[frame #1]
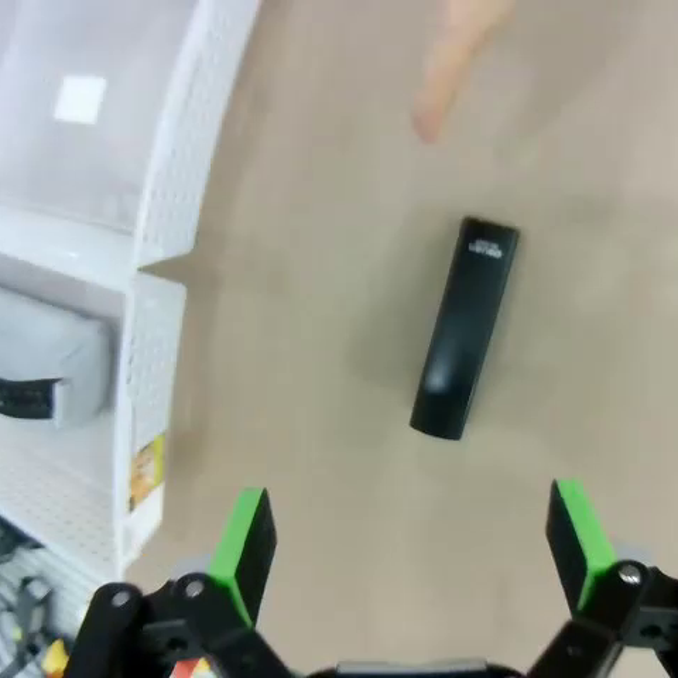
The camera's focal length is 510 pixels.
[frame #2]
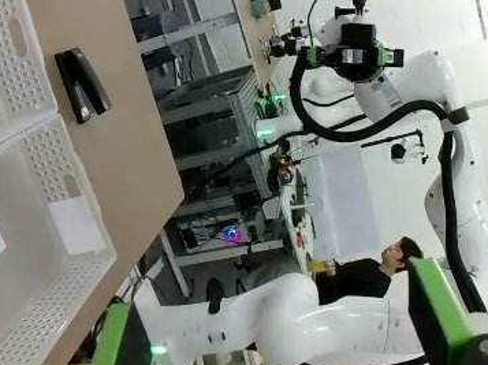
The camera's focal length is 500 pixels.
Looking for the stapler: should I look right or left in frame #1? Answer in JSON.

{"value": "right"}

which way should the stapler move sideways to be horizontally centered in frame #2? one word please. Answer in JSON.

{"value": "right"}

